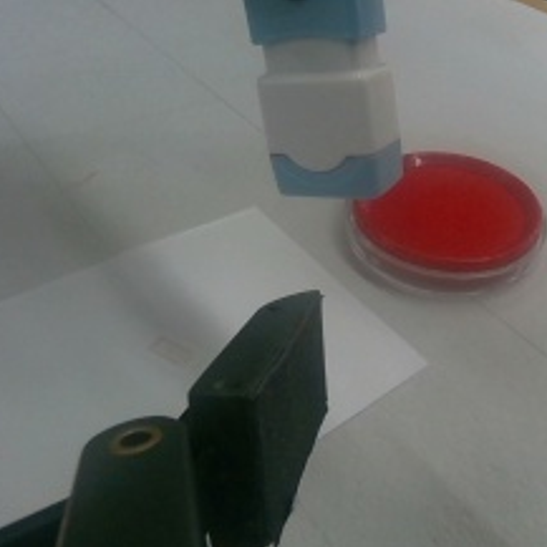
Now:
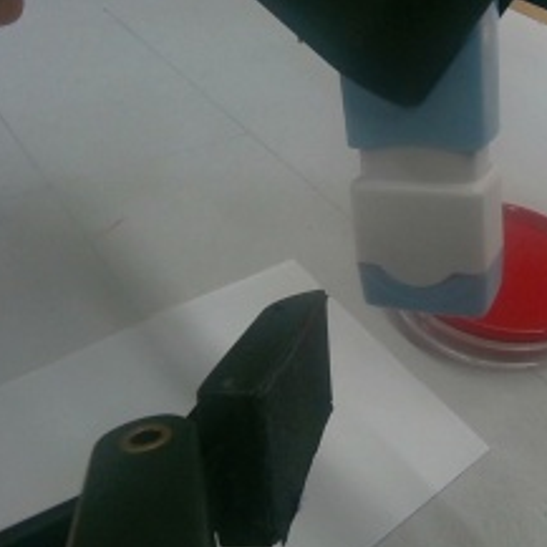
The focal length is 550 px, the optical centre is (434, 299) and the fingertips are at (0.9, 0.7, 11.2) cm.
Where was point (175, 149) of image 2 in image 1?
[149, 113]
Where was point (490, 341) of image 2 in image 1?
[433, 270]
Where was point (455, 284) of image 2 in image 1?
[350, 166]
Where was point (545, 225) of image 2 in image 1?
[494, 172]
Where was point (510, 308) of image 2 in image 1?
[452, 240]
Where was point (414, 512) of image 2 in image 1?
[355, 414]
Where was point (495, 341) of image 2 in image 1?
[438, 270]
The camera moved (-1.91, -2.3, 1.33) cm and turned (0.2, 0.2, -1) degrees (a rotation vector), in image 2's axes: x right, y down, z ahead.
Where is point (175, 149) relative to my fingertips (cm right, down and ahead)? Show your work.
Match in image 1: (149, 113)
Lens distortion: small
Without the rotation = (149, 113) rotated by (-0.2, -0.2, 1) degrees = (150, 110)
Disparity in y = 110 - 149 = -39 px
Pixels from centre = 110 - 299 = -189 px
Depth = (focal length · move down - pixels from centre · move ahead) / disparity = (550 · (-2.3) - (-189) · 1.33) / (-39) = (-1265 - (-251.37)) / (-39) = -1013.63 / (-39) = 26.0 cm
Right of the camera = (x - centre x) · depth / focal length = (175 - 434) · 26.0 / 550 = -12.2 cm
Down from the camera = (y - centre y) · depth / focal length = (149 - 299) · 26.0 / 550 = -7.1 cm
From the fingertips = (right, down, depth) - fingertips = (-12.2, -7.1, 26.0) - (0.9, 0.7, 11.2) = (-13.1, -7.8, 14.8) cm
Would closing now pinch that exact spot? no
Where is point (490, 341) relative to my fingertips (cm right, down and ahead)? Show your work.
Match in image 1: (433, 270)
Lens distortion: small
Without the rotation = (433, 270) rotated by (-0.2, -0.2, 1) degrees = (432, 272)
Disparity in y = 272 - 341 = -69 px
Pixels from centre = 272 - 299 = -27 px
Depth = (focal length · move down - pixels from centre · move ahead) / disparity = (550 · (-2.3) - (-27) · 1.33) / (-69) = (-1265 - (-35.91)) / (-69) = -1229.09 / (-69) = 17.8 cm
Right of the camera = (x - centre x) · depth / focal length = (490 - 434) · 17.8 / 550 = 1.8 cm
Down from the camera = (y - centre y) · depth / focal length = (341 - 299) · 17.8 / 550 = 1.4 cm
From the fingertips = (right, down, depth) - fingertips = (1.8, 1.4, 17.8) - (0.9, 0.7, 11.2) = (0.9, 0.7, 6.6) cm
Would closing now pinch that exact spot? no
